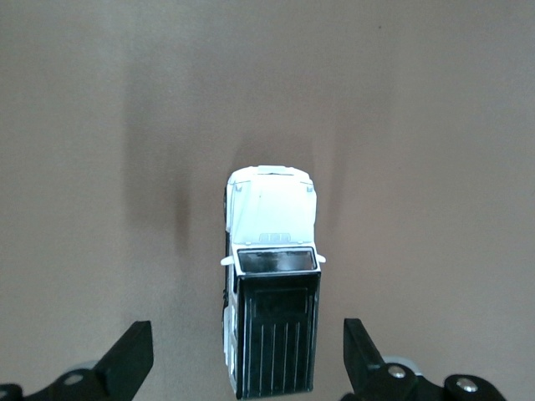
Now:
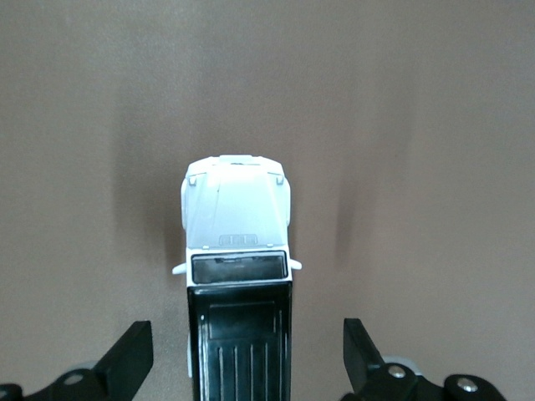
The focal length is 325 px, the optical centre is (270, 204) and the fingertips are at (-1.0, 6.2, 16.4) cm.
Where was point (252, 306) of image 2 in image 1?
[289, 292]
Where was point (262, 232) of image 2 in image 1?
[294, 231]
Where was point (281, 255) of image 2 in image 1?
[309, 250]
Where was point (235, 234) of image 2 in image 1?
[272, 232]
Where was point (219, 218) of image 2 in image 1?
[260, 219]
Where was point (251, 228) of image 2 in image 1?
[285, 228]
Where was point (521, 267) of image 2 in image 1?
[496, 264]
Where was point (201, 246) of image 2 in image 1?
[245, 242]
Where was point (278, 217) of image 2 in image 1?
[307, 219]
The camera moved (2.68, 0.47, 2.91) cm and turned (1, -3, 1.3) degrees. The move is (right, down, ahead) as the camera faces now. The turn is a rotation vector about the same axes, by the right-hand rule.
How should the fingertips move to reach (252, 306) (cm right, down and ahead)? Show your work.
Match in image 1: (289, 292)
Lens distortion: small
With the camera's turn undone = (289, 292) rotated by (-1, 3, -1.3) degrees = (308, 298)
Parallax in x = 308 - 252 = 56 px
Pixels from centre = 308 - 270 = 38 px
Depth = (focal length * move right - pixels from centre * move ahead) / parallax = (325 * 2.68 - 38 * 2.91) / 56 = (871 - 110.58) / 56 = 760.42 / 56 = 13.6 cm
Right of the camera = (x - centre x) * depth / focal length = (252 - 270) * 13.6 / 325 = -0.8 cm
Down from the camera = (y - centre y) * depth / focal length = (306 - 204) * 13.6 / 325 = 4.3 cm
From the fingertips = (right, down, depth) - fingertips = (-0.8, 4.3, 13.6) - (-1.0, 6.2, 16.4) = (0.2, -1.9, -2.8) cm
Is that point where the fingertips would close? no
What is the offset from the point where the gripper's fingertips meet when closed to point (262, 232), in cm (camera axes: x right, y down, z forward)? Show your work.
Match in image 1: (294, 231)
Lens distortion: small
With the camera's turn undone = (294, 231) rotated by (-1, 3, -1.3) degrees = (312, 236)
Parallax in x = 312 - 262 = 50 px
Pixels from centre = 312 - 270 = 42 px
Depth = (focal length * move right - pixels from centre * move ahead) / parallax = (325 * 2.68 - 42 * 2.91) / 50 = (871 - 122.22) / 50 = 748.78 / 50 = 15.0 cm
Right of the camera = (x - centre x) * depth / focal length = (262 - 270) * 15.0 / 325 = -0.4 cm
Down from the camera = (y - centre y) * depth / focal length = (232 - 204) * 15.0 / 325 = 1.3 cm
From the fingertips = (right, down, depth) - fingertips = (-0.4, 1.3, 15.0) - (-1.0, 6.2, 16.4) = (0.6, -4.9, -1.4) cm
Is that point where the fingertips would close? no
